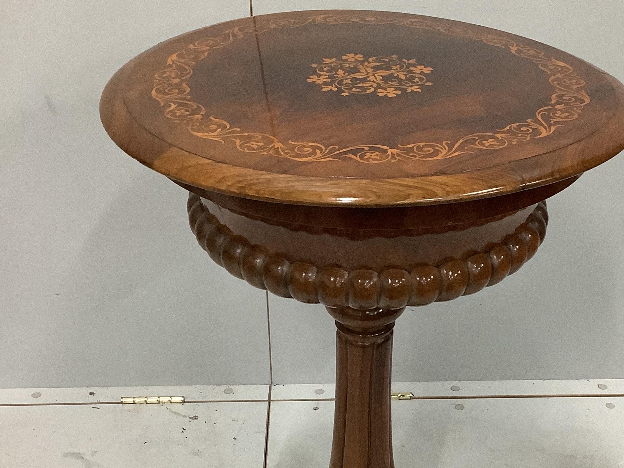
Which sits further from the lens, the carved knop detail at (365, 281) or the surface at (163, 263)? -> surface at (163, 263)
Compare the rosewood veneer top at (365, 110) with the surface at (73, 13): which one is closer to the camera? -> rosewood veneer top at (365, 110)
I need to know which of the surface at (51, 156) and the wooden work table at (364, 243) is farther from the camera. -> surface at (51, 156)
